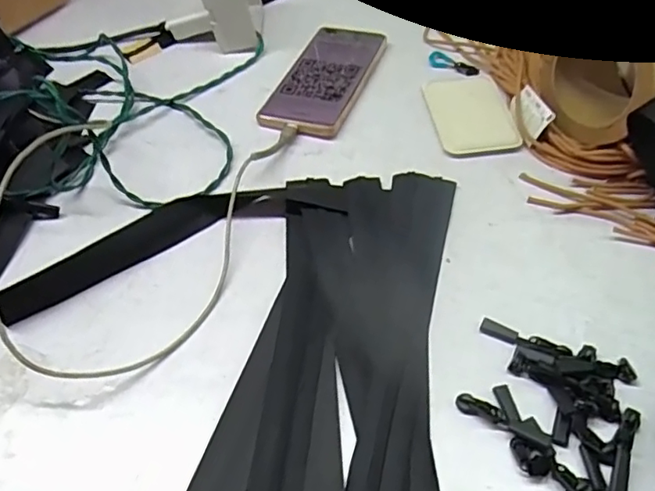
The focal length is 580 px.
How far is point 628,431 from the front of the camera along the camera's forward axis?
1.087 ft

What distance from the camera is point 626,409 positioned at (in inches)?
13.53

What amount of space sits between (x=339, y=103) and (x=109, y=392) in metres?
0.315

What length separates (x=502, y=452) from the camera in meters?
0.332

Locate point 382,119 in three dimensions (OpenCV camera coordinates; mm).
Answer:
(50, -115, 530)

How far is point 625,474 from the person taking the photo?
12.52 inches

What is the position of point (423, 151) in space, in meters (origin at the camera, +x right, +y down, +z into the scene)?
(0.082, -0.080, 0.494)

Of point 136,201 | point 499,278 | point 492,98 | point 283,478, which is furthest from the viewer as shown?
point 492,98

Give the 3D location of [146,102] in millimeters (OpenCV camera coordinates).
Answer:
(-170, -134, 544)

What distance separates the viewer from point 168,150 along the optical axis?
513 millimetres

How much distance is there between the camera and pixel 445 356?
37.4 centimetres

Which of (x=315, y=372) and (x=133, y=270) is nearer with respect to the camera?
(x=315, y=372)

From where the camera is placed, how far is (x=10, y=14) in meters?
0.617

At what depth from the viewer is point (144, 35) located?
633mm

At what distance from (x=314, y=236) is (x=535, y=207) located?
173 millimetres

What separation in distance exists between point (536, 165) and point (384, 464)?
279 mm

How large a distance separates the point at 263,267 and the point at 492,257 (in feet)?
0.548

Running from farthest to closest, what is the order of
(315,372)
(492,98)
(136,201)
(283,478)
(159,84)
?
(159,84), (492,98), (136,201), (315,372), (283,478)

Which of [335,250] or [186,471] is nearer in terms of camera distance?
[186,471]

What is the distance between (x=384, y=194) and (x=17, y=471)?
1.015 feet

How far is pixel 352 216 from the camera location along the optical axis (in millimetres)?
447

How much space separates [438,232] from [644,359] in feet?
0.519
